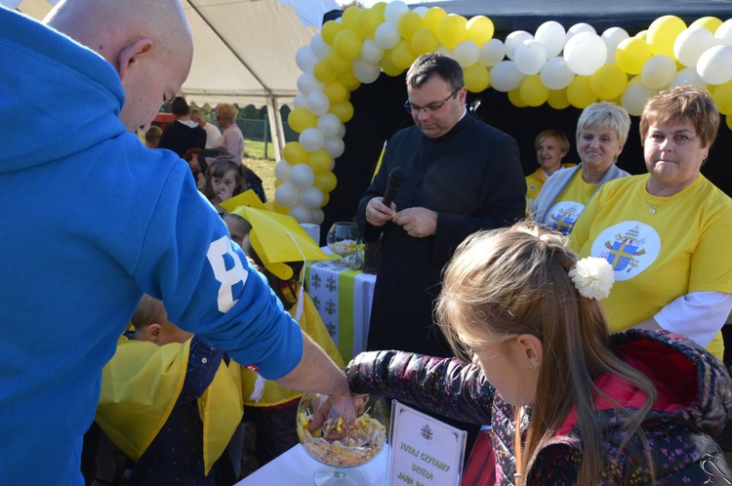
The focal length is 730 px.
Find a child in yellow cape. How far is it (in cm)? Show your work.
Position in the image: (286, 283)
Edges: (276, 213), (278, 455)
Size in the image = sqrt((278 - 276)**2 + (455 - 213)**2) = 242 px
Physical size ~ 70.0 cm
Distance from the camera = focal length * physical size / size in the image = 730 * 70.0 / 242 = 211.2 cm
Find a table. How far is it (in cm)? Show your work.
Position in the image: (342, 303)
Edges: (328, 260), (358, 352)
Size in the image = sqrt((358 - 328)**2 + (352 - 260)**2) = 97 px
Physical size ~ 36.8 cm
Distance from the camera = focal length * physical size / size in the image = 730 * 36.8 / 97 = 276.9 cm
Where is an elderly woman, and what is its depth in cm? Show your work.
Position in the image: (590, 168)
Edges: (549, 226), (620, 106)
Size in the image = sqrt((620 - 549)**2 + (226 - 106)**2) = 139 px
Physical size ~ 46.0 cm
Distance from the camera = focal length * physical size / size in the image = 730 * 46.0 / 139 = 241.6 cm
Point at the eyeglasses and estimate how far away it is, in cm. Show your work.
Position in the image: (430, 105)
Edges: (407, 110), (462, 88)
Size in the image = sqrt((462 - 407)**2 + (110 - 88)**2) = 59 px
Physical size ~ 16.4 cm
Distance from the camera = focal length * physical size / size in the image = 730 * 16.4 / 59 = 202.9 cm
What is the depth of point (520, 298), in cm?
118.7
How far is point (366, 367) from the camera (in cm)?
143.0
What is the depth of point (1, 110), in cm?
100.9
